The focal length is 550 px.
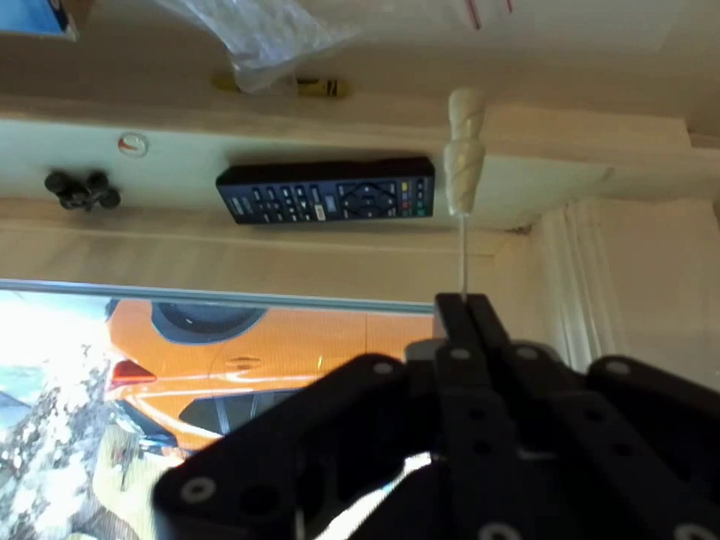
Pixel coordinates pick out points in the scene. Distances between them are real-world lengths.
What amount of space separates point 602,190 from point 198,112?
259 millimetres

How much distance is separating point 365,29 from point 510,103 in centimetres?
11.6

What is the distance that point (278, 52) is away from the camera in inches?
10.19

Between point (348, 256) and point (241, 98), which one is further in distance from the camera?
point (348, 256)

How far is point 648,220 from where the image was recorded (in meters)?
0.367

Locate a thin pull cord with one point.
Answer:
(463, 256)

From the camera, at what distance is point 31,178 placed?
13.70 inches

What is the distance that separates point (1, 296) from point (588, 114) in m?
0.420

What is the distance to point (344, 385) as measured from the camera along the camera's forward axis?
112 mm

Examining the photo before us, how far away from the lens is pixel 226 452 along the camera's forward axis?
0.305ft

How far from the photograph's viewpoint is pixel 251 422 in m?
0.102

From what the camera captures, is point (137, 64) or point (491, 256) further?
point (491, 256)

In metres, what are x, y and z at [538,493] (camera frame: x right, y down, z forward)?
(0.028, 0.035, 0.087)

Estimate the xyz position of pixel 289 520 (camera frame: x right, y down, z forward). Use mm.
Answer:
(-11, 40, 87)

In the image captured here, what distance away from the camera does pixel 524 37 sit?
12.85 inches

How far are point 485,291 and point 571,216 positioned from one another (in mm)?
76

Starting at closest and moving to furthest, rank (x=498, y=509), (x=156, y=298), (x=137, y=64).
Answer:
1. (x=498, y=509)
2. (x=137, y=64)
3. (x=156, y=298)

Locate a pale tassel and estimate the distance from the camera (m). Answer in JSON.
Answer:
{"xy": [464, 160], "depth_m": 0.185}

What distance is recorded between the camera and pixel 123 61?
337mm
